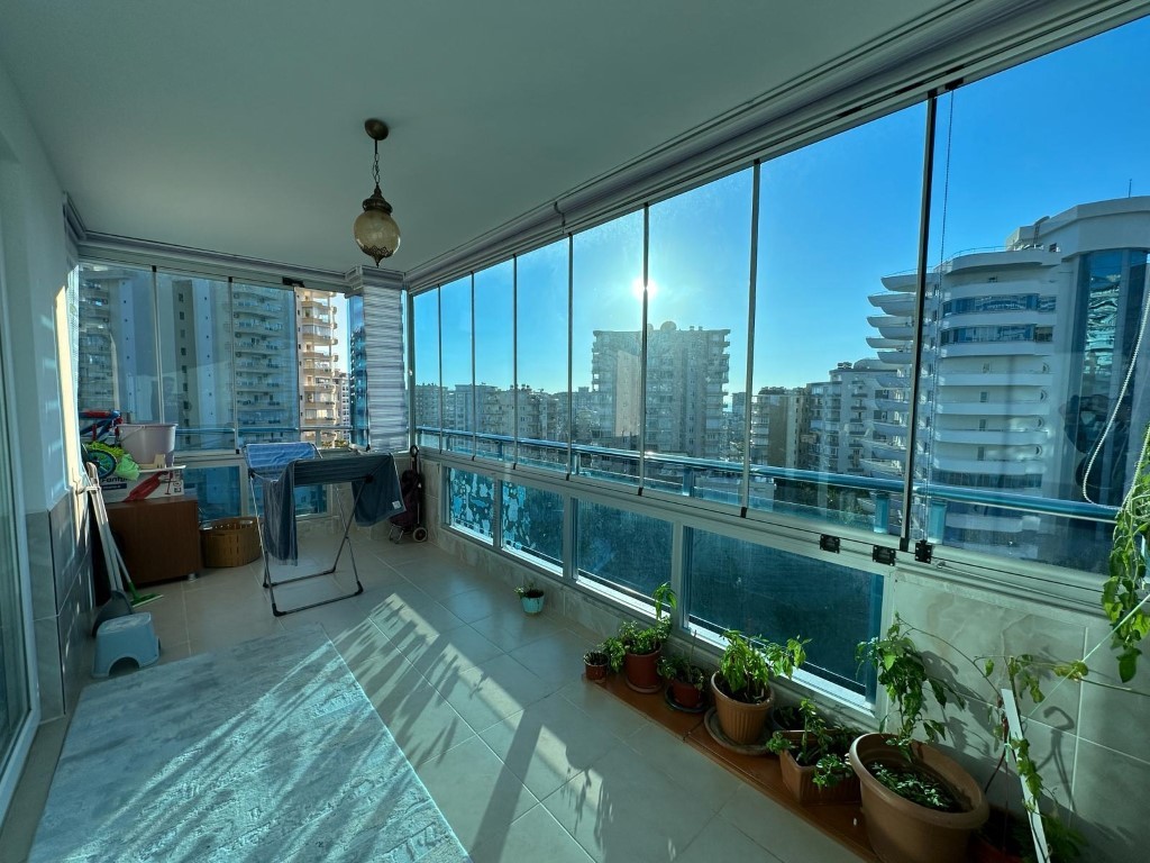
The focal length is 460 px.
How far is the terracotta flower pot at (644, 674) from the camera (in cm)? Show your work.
Endpoints: (642, 653), (642, 692)
Actual size ≈ 22.5 cm
Size in pixels = 692 − 653 = 39 px
Distance from the camera = focal length × actual size / size in pixels = 460 × 22.5 / 39 = 265.4 cm
